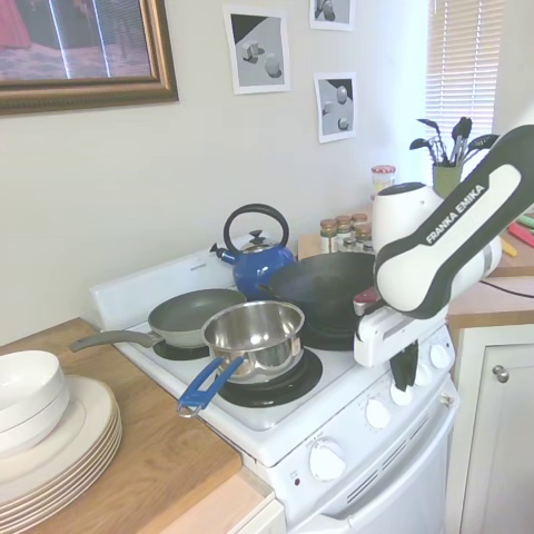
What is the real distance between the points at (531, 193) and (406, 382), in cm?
42.9
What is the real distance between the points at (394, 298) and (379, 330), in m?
0.13
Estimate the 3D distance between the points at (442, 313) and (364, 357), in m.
0.18
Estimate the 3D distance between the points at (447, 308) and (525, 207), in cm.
35.8
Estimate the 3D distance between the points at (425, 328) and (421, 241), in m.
0.28
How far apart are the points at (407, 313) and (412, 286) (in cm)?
4.2
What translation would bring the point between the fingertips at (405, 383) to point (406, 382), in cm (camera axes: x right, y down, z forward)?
-0.3, -0.7, -1.9
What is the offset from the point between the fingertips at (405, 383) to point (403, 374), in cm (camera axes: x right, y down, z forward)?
-1.0, -2.1, -2.4
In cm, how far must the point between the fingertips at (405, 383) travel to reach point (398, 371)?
3.5
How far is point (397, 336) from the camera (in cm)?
66.5
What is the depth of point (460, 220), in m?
0.43
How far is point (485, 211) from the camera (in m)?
0.42
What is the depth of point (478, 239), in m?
0.43
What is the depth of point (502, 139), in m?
0.40
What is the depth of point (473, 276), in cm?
52.0
